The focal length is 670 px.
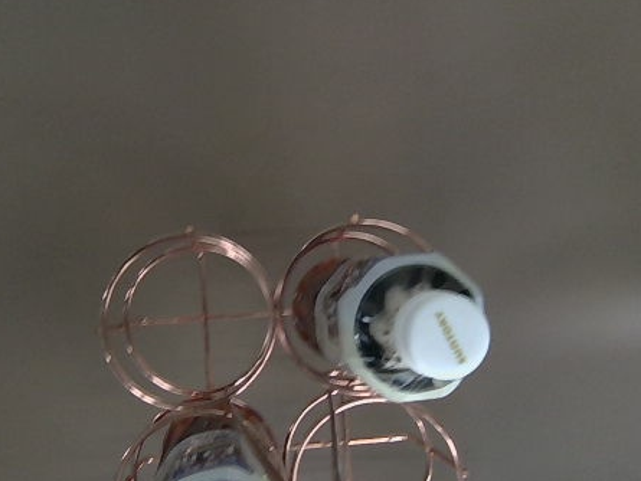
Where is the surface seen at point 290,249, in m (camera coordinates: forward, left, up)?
(0.489, 0.022, -0.007)

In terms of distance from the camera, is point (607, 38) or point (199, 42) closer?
point (199, 42)

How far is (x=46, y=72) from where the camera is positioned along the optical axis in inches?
18.31

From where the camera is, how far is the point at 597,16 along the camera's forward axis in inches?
20.65

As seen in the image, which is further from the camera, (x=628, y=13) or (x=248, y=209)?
(x=628, y=13)

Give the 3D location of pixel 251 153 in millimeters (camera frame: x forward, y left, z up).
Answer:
(486, 50, 63)

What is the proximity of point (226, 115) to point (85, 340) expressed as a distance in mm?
190

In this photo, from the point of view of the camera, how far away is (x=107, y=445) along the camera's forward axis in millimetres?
470

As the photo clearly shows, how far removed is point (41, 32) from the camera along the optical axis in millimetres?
464

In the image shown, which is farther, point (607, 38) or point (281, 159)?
point (607, 38)

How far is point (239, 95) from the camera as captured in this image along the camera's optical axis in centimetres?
48.5

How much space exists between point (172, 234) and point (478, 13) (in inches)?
10.89

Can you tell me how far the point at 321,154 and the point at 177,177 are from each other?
105mm

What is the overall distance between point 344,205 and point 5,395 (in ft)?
0.92

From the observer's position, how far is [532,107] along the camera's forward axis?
51.8cm

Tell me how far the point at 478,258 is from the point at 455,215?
0.04 metres

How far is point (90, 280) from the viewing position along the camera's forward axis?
0.47 m

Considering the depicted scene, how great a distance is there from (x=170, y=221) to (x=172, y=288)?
0.160 feet

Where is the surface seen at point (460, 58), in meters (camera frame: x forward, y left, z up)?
(0.509, -0.102, 0.134)

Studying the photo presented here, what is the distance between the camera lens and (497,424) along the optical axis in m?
0.52

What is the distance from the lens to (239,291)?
484mm
